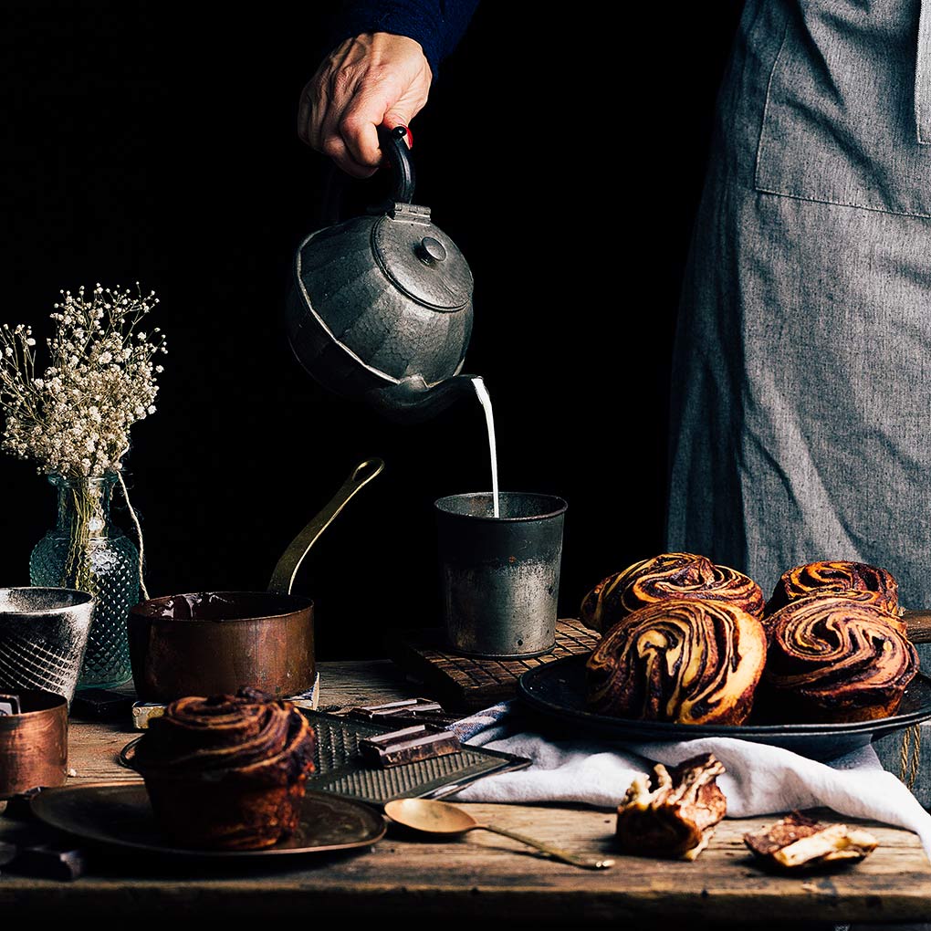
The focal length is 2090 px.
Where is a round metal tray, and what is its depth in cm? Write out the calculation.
Location: (143, 832)
Edges: (35, 812), (383, 832)
Size in pixels = √((383 − 35)² + (832 − 812)²) = 349 px
Actual size ≈ 20.3 cm
Depth = focal length × actual size ÷ size in pixels = 2090 × 20.3 ÷ 349 = 121.6 cm
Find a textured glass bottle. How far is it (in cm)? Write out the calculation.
Location: (92, 572)
Edges: (72, 477), (114, 685)
Size in pixels = √((114 − 72)² + (685 − 477)²) = 212 px
Actual size ≈ 16.0 cm
Depth = focal length × actual size ÷ size in pixels = 2090 × 16.0 ÷ 212 = 157.7 cm
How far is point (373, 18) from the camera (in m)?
1.84
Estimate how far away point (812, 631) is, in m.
1.35
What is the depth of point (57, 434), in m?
1.56
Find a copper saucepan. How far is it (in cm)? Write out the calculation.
Location: (236, 626)
Edges: (140, 697), (383, 466)
Size in pixels = √((383 − 140)² + (697 − 466)²) = 335 px
Actual size ≈ 22.8 cm
Depth = focal length × actual size ÷ size in pixels = 2090 × 22.8 ÷ 335 = 142.2 cm
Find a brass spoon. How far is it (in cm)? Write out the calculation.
Location: (465, 821)
Edges: (386, 804), (611, 866)
Size in pixels = √((611 − 386)² + (866 − 804)²) = 233 px
Actual size ≈ 13.8 cm
Depth = focal length × actual size ÷ size in pixels = 2090 × 13.8 ÷ 233 = 123.8 cm
